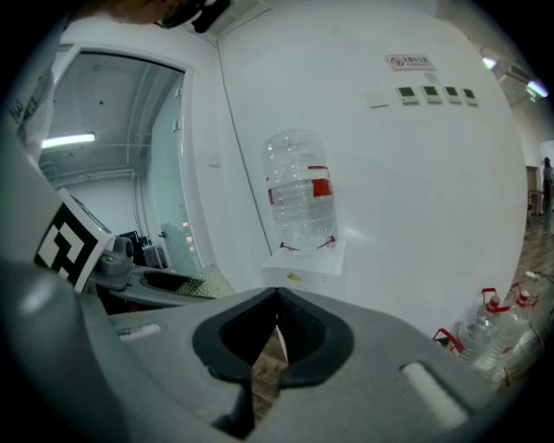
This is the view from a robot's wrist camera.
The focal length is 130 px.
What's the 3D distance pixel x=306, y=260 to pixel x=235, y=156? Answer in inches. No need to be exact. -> 31
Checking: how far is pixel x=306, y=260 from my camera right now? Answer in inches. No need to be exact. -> 18
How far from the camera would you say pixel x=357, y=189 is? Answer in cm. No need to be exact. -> 52
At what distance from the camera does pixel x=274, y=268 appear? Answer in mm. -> 467
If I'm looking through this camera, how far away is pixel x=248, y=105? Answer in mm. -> 682
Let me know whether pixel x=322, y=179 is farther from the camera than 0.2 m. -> yes
